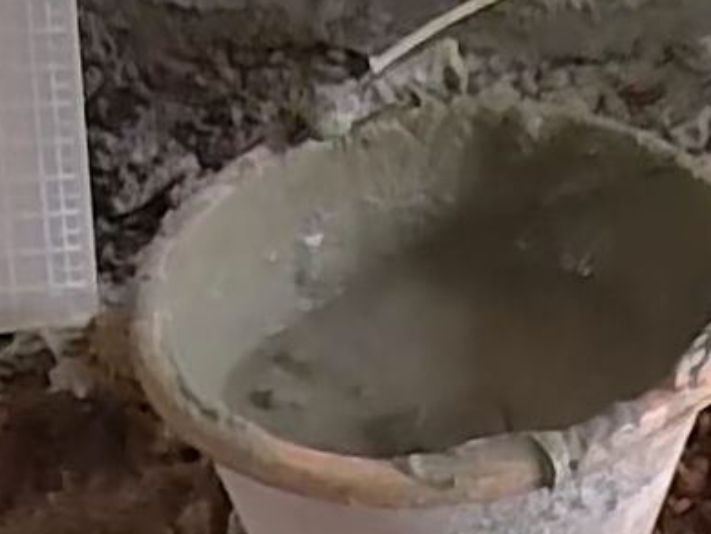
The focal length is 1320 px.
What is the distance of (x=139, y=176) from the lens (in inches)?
42.56

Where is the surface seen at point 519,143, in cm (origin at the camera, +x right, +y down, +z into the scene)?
(8.5, -6.4, 68.5)

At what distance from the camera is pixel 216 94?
3.786 feet

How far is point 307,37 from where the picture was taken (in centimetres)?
115.1

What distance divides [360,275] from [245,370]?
8.7cm

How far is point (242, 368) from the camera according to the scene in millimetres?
654

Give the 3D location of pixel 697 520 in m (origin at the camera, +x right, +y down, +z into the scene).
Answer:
(0.192, 0.143, 0.724)

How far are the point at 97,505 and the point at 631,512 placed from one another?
12.15 inches

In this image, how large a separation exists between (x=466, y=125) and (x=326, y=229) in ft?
0.29

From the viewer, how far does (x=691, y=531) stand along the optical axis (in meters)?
0.72

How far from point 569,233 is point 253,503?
0.25 metres

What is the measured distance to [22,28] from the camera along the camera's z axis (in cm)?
92.5

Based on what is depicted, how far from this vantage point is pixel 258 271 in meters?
0.66

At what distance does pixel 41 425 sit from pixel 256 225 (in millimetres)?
251

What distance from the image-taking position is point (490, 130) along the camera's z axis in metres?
0.68

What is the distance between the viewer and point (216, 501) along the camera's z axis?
27.75 inches

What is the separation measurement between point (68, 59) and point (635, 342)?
482mm

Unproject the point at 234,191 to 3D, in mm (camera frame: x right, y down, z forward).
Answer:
(-55, -35, 626)
